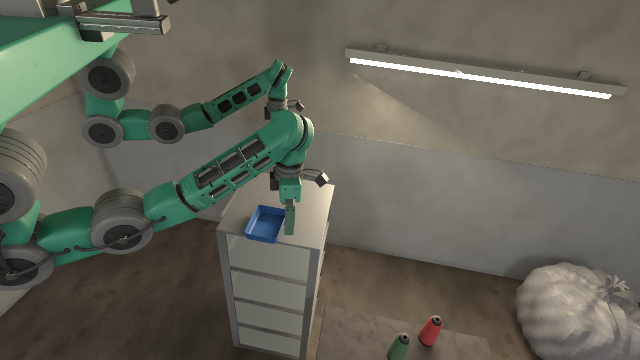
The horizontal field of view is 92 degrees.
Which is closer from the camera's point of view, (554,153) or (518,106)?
(518,106)

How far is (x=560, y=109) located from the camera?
149.6 cm

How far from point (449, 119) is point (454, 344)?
3.465 feet

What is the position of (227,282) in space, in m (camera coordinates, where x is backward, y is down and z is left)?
(-1.322, 0.434, 0.391)

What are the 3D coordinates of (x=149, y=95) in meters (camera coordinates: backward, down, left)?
(-1.837, -0.497, 1.002)

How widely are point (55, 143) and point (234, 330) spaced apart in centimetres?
149.0

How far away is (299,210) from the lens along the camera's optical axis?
4.130ft

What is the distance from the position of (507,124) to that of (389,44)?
0.726 meters

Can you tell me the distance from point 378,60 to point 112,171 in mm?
2003

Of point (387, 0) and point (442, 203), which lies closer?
point (387, 0)

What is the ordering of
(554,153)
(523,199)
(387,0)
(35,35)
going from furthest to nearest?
(523,199) → (554,153) → (387,0) → (35,35)

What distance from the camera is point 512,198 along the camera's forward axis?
1819 millimetres

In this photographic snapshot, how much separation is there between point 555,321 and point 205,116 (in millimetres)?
1898

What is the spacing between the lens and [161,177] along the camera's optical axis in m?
2.202

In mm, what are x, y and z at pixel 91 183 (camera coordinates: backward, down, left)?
(-2120, 24, 1550)

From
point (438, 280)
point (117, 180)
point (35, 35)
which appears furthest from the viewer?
point (117, 180)

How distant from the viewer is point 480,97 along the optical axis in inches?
60.11

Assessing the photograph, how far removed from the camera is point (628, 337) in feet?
4.806

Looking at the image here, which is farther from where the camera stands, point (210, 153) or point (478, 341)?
point (210, 153)

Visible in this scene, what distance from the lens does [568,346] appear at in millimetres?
1526

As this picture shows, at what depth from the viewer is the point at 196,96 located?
1789mm

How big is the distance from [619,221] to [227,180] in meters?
2.236

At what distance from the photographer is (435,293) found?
2035 millimetres
